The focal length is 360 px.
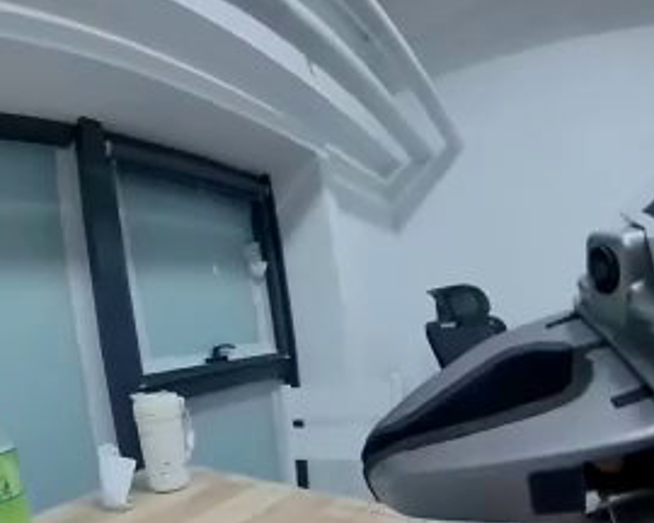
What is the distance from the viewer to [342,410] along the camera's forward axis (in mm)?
1035

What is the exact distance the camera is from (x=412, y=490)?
0.111m

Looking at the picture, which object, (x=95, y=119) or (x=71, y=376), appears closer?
(x=71, y=376)

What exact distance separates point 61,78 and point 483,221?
7.034 ft

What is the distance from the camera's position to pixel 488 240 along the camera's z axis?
7.493ft

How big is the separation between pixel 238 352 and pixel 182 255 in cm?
45.3

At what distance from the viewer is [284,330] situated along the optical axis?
1644mm

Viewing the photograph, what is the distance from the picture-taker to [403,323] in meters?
2.325

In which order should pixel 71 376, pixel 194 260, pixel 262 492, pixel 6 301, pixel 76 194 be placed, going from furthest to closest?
pixel 194 260, pixel 76 194, pixel 71 376, pixel 6 301, pixel 262 492

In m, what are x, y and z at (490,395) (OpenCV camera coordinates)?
(0.071, 0.051, 0.153)

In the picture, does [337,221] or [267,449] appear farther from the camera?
[337,221]

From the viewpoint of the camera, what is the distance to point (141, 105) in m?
1.082

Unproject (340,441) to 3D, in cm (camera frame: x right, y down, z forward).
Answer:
(6.5, 51.0, 101.2)

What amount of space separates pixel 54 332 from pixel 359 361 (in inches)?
48.52

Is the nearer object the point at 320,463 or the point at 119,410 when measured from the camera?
the point at 119,410

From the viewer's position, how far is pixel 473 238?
2.325m

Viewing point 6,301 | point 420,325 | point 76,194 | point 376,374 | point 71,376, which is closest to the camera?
point 6,301

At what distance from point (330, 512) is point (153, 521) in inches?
10.45

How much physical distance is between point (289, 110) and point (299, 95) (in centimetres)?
8.1

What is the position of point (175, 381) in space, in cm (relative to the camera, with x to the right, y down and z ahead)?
(-47.2, 36.8, 106.1)

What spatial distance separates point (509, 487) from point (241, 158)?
5.347 ft

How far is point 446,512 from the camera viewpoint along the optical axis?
0.343 ft

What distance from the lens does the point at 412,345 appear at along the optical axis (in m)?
2.397
